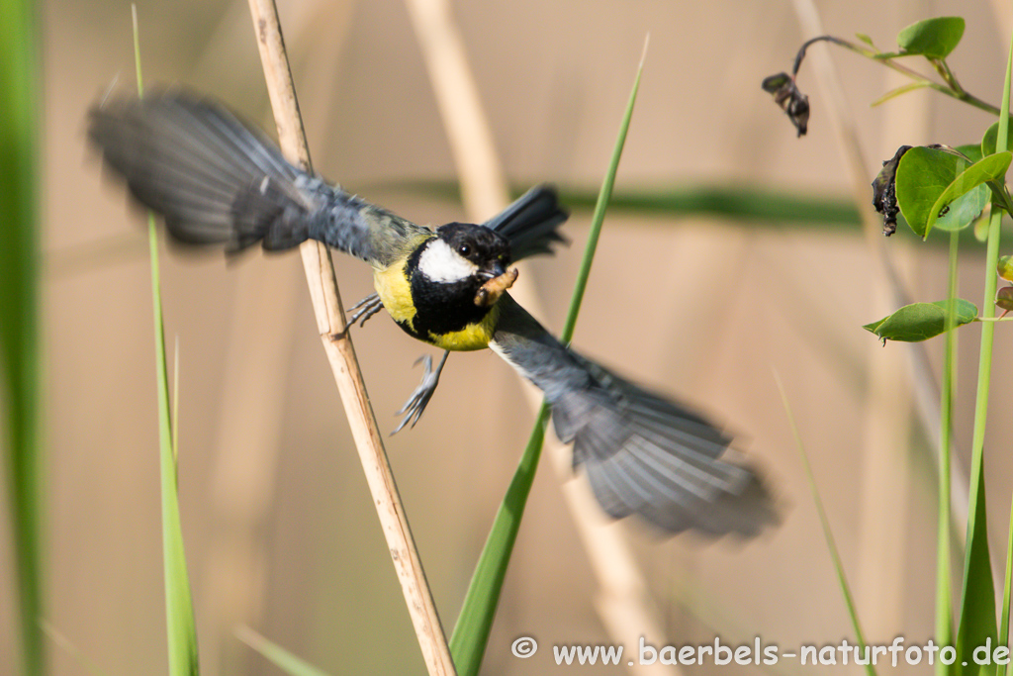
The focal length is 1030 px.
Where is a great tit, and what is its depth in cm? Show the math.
Location: (432, 297)
Opposite edges: (109, 99), (772, 515)
Size in pixels = sqrt((772 - 109)^2 + (515 - 99)^2) = 783 px
Real size ≈ 21.5 cm
Distance = focal length * real size / size in pixels = 1030 * 21.5 / 783 = 28.3 cm
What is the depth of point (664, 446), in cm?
26.2
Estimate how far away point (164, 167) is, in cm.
28.0
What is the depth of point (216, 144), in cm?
28.7
